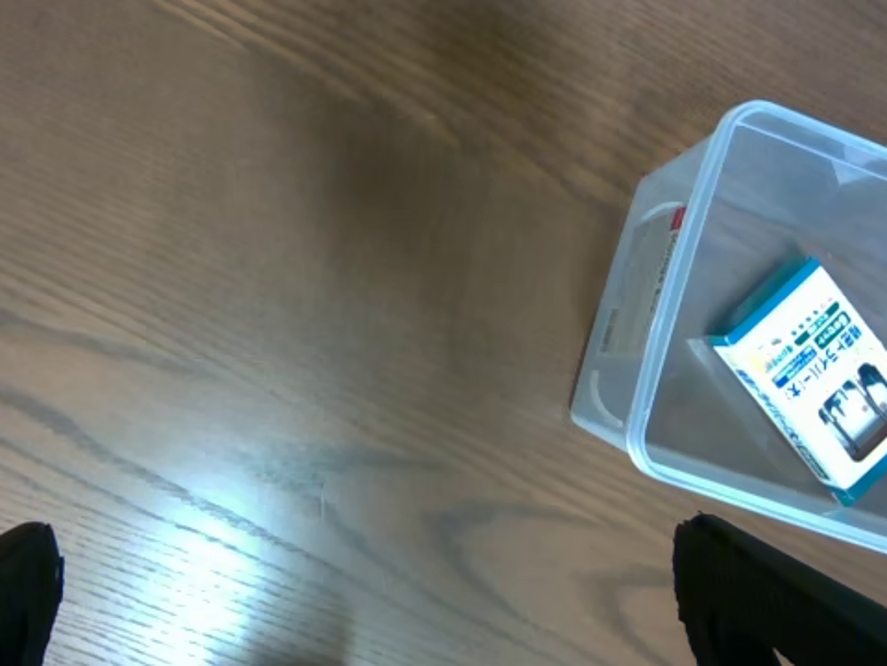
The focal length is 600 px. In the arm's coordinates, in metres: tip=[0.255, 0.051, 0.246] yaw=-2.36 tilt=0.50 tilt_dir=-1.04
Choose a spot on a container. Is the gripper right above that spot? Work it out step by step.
Container: pixel (786, 191)
Where the gripper would land: (324, 404)
Offset right in the image ≈ 0.280 m
Offset up in the image ≈ 0.133 m
Image right, in the arm's axes = (cos(yaw), sin(yaw)) = (cos(-2.36), sin(-2.36)) = (-0.710, -0.704)
Image up, in the arm's axes = (-sin(yaw), cos(yaw)) = (0.704, -0.710)
Move = offset right × image right + offset up × image up = 0.280 × (-0.710, -0.704) + 0.133 × (0.704, -0.710) = (-0.105, -0.292) m
New position = tip + move = (0.255, 0.051) + (-0.105, -0.292) = (0.150, -0.241) m
Length of the move = √((-0.105)² + (-0.292)²) = 0.310 m
Lined up (within 0.02 m)? 0.310 ≥ 0.02, so no
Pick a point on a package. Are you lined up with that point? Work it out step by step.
Package: pixel (836, 394)
Where the gripper would land: (324, 404)
Offset right in the image ≈ 0.303 m
Offset up in the image ≈ 0.008 m
Image right, in the arm's axes = (cos(yaw), sin(yaw)) = (cos(-2.36), sin(-2.36)) = (-0.710, -0.704)
Image up, in the arm's axes = (-sin(yaw), cos(yaw)) = (0.704, -0.710)
Move = offset right × image right + offset up × image up = 0.303 × (-0.710, -0.704) + 0.008 × (0.704, -0.710) = (-0.209, -0.219) m
New position = tip + move = (0.255, 0.051) + (-0.209, -0.219) = (0.046, -0.168) m
Length of the move = √((-0.209)² + (-0.219)²) = 0.303 m
Lined up (within 0.02 m)? 0.303 ≥ 0.02, so no
